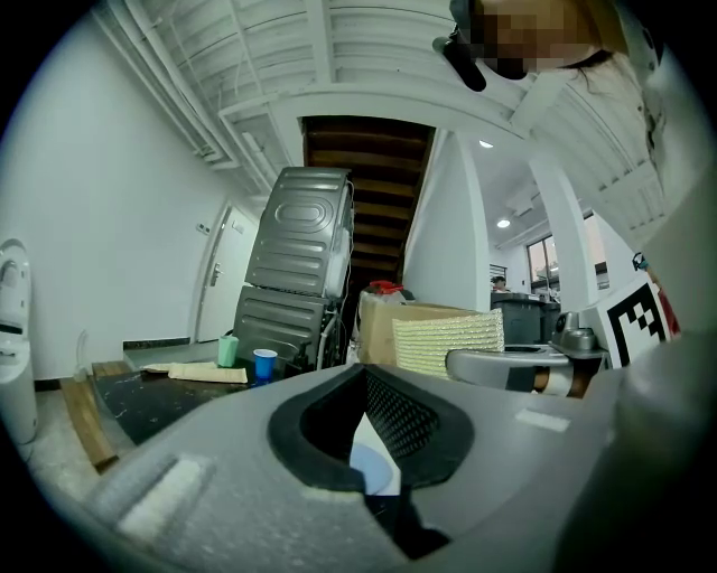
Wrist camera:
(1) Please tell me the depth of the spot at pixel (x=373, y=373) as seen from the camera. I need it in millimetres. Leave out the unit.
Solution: 96
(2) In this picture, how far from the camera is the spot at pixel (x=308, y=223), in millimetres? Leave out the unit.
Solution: 912
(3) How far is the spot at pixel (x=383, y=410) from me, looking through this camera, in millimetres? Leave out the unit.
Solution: 80
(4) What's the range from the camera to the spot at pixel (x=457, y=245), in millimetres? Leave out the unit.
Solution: 1073
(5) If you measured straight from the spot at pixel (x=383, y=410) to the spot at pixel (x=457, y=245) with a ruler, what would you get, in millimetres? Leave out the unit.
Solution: 1233
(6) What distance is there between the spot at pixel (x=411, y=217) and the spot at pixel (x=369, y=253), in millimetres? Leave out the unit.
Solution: 744
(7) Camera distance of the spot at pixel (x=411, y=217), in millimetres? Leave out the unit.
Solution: 1871
